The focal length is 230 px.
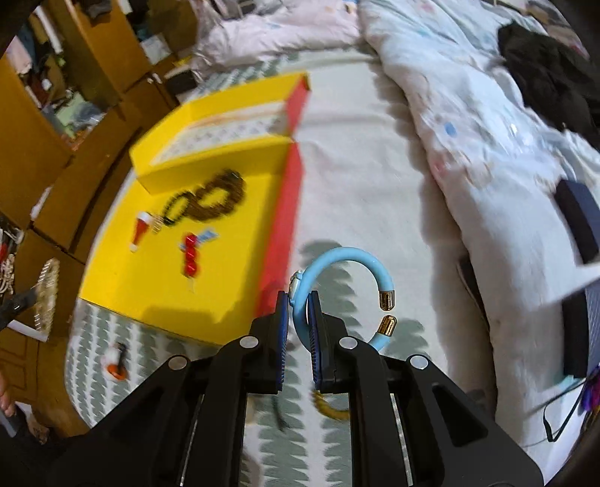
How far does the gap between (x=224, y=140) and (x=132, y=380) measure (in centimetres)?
40.5

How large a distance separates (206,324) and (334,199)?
0.700ft

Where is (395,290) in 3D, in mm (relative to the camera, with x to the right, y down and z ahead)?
(101, 51, 217)

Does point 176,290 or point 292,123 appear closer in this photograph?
point 176,290

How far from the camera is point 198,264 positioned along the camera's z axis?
0.276 meters

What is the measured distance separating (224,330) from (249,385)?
17.3 centimetres

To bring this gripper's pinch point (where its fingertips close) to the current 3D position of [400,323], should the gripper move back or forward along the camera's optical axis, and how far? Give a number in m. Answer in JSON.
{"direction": "forward", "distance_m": 0.070}

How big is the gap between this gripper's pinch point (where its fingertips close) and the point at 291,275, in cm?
11.4

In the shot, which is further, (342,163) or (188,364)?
(342,163)

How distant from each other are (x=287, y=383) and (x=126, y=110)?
1.375 meters

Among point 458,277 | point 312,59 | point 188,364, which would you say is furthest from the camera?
point 312,59

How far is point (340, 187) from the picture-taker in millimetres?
296

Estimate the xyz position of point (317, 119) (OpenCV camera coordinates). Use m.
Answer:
(0.037, -0.215, 0.370)

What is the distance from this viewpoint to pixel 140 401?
0.149ft

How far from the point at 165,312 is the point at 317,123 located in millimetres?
377

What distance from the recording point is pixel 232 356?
0.070 metres

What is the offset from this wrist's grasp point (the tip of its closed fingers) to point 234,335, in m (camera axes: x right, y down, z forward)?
(-0.063, 0.060, 0.088)

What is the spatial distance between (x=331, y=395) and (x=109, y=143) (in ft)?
4.226

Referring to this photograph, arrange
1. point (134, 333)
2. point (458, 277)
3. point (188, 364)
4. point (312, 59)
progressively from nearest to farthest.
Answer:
1. point (188, 364)
2. point (458, 277)
3. point (134, 333)
4. point (312, 59)

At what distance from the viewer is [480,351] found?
0.542 feet

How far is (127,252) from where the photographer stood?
338 millimetres

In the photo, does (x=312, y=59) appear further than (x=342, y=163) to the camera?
Yes

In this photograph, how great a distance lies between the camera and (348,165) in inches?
12.26

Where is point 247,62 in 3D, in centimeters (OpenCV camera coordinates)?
(-17.6, -64.2, 64.0)

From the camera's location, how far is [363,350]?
0.073 metres

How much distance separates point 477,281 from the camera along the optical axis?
18.3 centimetres

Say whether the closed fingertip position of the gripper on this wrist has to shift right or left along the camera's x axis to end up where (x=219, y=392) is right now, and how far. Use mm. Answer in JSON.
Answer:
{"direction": "left", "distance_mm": 23}
